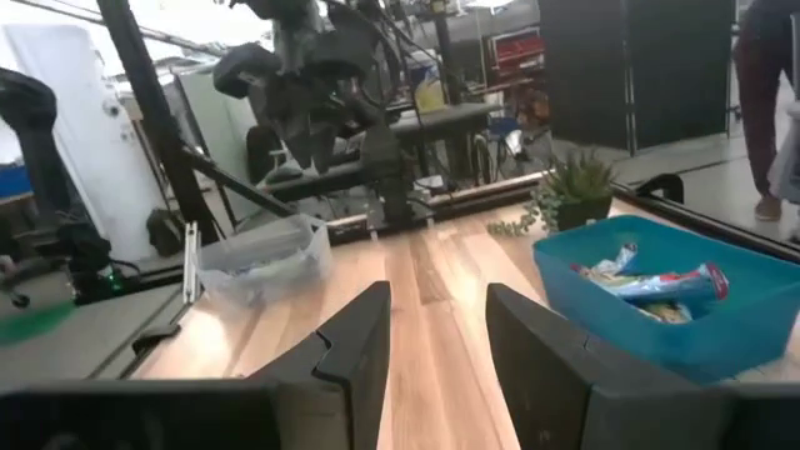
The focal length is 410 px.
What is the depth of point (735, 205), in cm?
225.8
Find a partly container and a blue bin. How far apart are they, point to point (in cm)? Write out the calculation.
Partly container: at (295, 258), depth ≈ 60.8 cm
Blue bin: at (713, 348), depth ≈ 27.8 cm
Gap in the image plane ≈ 37.6 cm
Depth gap = 60.8 - 27.8 = 33.0 cm
Straight-line distance = sqrt(gap in the image plane^2 + depth gap^2) = sqrt(37.6^2 + 33.0^2) = 50.0 cm
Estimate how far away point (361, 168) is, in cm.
72.6
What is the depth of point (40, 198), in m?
0.731
